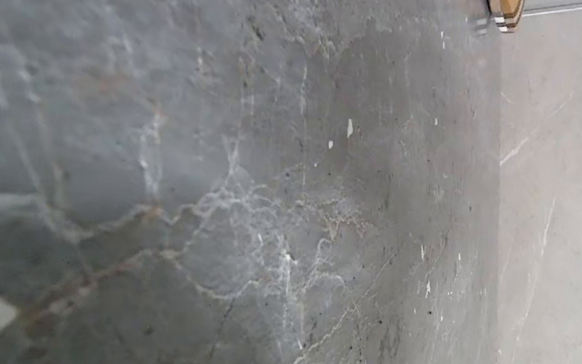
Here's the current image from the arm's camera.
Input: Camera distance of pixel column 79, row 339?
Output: Around 6.9cm.
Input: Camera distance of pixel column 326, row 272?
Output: Around 13.8cm.
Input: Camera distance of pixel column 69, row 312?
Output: Around 6.8cm.
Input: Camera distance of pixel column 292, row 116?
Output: Around 12.3cm.
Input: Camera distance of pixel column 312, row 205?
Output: Around 13.1cm.
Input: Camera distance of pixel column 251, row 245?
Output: Around 10.5cm.
